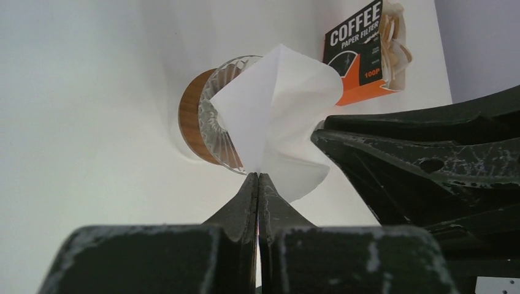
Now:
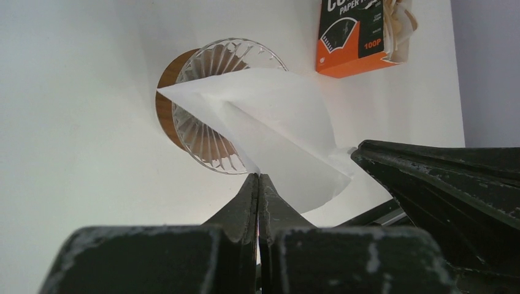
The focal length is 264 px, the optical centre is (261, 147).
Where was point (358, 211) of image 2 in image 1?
hidden
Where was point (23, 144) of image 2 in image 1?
[49, 152]
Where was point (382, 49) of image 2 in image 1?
[381, 77]
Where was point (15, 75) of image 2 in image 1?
[51, 89]
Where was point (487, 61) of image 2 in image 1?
[479, 96]
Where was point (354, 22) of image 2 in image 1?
[355, 55]
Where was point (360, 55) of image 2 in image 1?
[361, 83]
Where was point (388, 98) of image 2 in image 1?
hidden
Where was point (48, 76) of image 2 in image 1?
[78, 92]
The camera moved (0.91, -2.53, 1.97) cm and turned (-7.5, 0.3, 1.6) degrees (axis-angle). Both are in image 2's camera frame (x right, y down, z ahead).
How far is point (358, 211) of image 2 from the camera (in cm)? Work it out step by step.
In image 1: hidden, so can't triangulate
Estimated depth: about 51.5 cm
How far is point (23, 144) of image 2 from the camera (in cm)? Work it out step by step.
In image 1: (49, 152)
Lens distortion: small
With the camera's turn undone = (49, 152) rotated by (7.5, -0.3, -1.6) degrees = (45, 123)
Disparity in x = 45 - 23 = 22 px
Pixels from centre = 45 - 261 = -216 px
Depth = (focal length * move right - pixels from centre * move ahead) / disparity = (264 * 0.91 - (-216) * 1.97) / 22 = (240.24 - (-425.52)) / 22 = 665.76 / 22 = 30.3 cm
